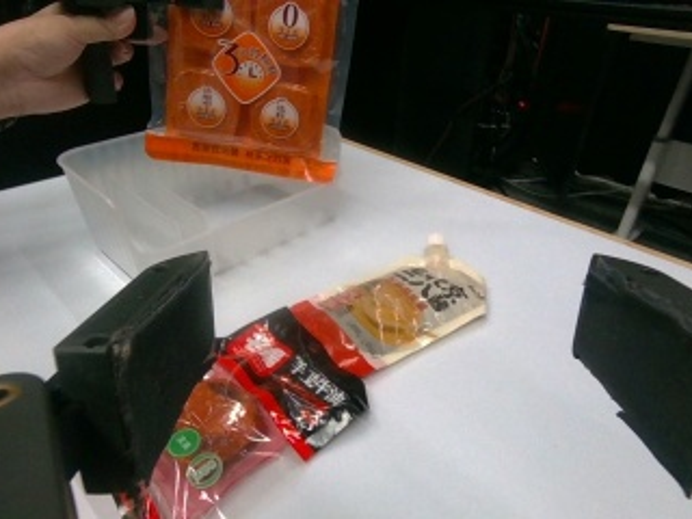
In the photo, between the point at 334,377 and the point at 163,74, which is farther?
the point at 163,74

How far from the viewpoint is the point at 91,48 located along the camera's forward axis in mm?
391

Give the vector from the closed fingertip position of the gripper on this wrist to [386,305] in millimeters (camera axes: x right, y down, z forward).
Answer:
(22, 30, 254)

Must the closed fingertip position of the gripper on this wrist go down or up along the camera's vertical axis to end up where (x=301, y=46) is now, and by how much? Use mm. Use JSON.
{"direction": "up", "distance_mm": 198}

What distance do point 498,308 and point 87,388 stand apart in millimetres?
366

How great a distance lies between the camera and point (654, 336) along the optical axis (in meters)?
0.074

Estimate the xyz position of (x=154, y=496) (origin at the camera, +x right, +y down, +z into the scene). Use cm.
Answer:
(-9.7, 12.0, 23.7)

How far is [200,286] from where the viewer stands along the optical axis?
0.291 ft

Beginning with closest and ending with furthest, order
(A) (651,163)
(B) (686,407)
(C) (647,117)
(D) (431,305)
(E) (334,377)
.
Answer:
1. (B) (686,407)
2. (E) (334,377)
3. (D) (431,305)
4. (A) (651,163)
5. (C) (647,117)

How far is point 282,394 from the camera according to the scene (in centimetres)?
29.1

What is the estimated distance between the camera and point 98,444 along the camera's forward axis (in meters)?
0.067

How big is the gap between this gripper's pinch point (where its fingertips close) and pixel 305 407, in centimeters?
19.4

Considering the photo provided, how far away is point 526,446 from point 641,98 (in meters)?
1.852

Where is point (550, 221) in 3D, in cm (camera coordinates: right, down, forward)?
(22.7, -4.2, 52.1)

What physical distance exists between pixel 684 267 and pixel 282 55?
1.416 ft

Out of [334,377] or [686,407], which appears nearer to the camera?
[686,407]

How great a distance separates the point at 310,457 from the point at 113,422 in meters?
0.223

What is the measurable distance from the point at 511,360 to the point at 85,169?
39.9cm

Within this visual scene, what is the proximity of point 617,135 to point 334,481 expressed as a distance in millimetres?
1972

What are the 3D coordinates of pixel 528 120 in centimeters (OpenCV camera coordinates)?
(79.4, -60.7, 203.5)

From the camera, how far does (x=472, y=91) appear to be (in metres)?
1.590

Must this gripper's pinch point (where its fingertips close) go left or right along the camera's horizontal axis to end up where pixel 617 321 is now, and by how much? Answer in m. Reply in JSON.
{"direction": "right", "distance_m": 0.039}

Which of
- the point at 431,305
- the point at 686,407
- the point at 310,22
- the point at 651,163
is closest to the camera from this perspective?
the point at 686,407

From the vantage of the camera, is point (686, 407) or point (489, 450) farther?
point (489, 450)

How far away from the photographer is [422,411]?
0.991ft

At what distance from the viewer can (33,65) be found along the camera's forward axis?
37.5cm

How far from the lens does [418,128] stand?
1.699 metres
